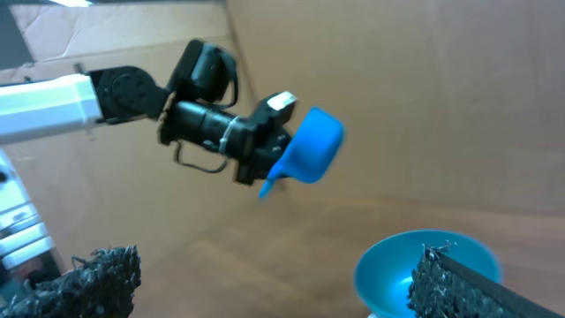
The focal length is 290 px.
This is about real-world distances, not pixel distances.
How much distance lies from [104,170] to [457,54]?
0.891 metres

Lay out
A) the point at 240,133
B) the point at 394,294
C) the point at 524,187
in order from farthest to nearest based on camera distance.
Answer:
the point at 524,187
the point at 394,294
the point at 240,133

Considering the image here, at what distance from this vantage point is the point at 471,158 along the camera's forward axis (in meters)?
0.573

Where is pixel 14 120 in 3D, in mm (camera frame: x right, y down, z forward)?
(-270, -37, 288)

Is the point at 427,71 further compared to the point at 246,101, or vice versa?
the point at 246,101

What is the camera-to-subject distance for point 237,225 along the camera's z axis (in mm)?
1007

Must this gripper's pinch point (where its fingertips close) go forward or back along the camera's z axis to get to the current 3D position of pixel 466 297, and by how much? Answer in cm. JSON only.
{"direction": "back", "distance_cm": 2.4}

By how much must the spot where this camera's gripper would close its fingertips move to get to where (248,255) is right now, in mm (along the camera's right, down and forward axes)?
(-86, 230, 677)

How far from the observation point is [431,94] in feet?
1.919

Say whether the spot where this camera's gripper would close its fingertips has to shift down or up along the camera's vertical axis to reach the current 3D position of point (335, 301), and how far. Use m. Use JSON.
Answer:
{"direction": "down", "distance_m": 0.216}

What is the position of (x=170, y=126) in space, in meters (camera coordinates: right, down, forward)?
(-0.133, -0.037, 0.349)

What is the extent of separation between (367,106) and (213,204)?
1.956 feet

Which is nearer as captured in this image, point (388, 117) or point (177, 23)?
point (388, 117)

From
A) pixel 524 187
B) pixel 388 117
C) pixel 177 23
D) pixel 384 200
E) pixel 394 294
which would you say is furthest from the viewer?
pixel 177 23

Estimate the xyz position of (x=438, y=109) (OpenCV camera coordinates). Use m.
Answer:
(0.325, -0.099, 0.586)

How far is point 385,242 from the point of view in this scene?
0.435 metres

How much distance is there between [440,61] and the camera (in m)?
0.550

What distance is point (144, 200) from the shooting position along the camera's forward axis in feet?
2.813

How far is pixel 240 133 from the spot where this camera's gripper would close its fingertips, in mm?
243

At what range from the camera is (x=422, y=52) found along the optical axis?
1.860 feet

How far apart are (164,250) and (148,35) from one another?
667mm

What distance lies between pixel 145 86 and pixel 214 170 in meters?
0.667

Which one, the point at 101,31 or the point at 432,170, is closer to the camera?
the point at 432,170

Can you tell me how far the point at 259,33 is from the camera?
0.894 meters

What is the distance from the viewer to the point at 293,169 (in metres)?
0.314

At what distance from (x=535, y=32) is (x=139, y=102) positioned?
57.7 cm

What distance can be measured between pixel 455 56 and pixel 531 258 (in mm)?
359
